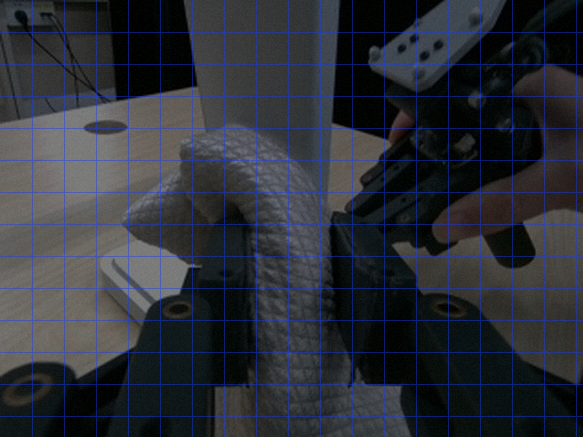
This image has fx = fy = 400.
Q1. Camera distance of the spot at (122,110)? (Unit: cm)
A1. The distance from the camera to the spot at (122,110) is 52.4 centimeters.

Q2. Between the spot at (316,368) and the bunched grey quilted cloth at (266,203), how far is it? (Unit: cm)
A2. The Euclidean distance from the bunched grey quilted cloth at (266,203) to the spot at (316,368) measures 3.9 centimeters.

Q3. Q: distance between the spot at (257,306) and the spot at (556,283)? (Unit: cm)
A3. The vector from the spot at (257,306) to the spot at (556,283) has a length of 29.7 centimeters.

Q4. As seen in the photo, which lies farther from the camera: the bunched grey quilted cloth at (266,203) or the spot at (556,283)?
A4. Depth comparison of the bunched grey quilted cloth at (266,203) and the spot at (556,283): the farther is the spot at (556,283).

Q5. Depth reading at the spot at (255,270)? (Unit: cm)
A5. The spot at (255,270) lies at roughly 8.9 centimeters from the camera.

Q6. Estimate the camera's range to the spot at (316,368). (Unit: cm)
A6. Seen from the camera, the spot at (316,368) lies at a depth of 8.6 centimeters.

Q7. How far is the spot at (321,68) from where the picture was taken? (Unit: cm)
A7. From the lens, the spot at (321,68) is about 9.4 centimeters away.

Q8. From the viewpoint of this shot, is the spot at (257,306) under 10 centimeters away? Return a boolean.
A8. true

